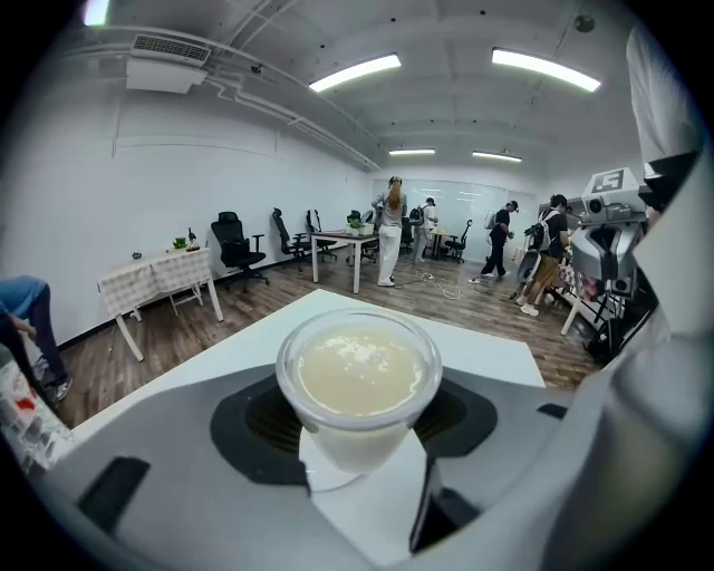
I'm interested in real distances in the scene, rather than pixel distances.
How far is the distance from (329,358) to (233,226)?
2.924 metres

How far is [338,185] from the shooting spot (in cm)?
427.4

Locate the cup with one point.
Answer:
[359, 378]

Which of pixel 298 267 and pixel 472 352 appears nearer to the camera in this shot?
pixel 472 352

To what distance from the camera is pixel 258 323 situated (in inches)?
13.24

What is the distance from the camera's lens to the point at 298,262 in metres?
3.497

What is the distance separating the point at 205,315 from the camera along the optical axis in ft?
4.900

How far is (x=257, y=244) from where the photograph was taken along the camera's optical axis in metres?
2.333

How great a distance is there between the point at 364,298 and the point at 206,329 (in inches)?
71.35

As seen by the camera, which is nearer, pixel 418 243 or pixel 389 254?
pixel 389 254

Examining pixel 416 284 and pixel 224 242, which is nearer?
pixel 224 242

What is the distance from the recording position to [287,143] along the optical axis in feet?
8.706

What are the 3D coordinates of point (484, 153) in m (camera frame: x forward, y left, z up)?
(2.828, -3.036, 3.101)

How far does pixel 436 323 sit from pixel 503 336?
5.791ft

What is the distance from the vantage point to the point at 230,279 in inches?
94.32

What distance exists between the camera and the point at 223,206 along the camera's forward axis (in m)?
2.069

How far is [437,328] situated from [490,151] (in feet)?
20.650

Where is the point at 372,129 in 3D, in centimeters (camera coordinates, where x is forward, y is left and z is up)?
(391.4, -42.8, 450.3)
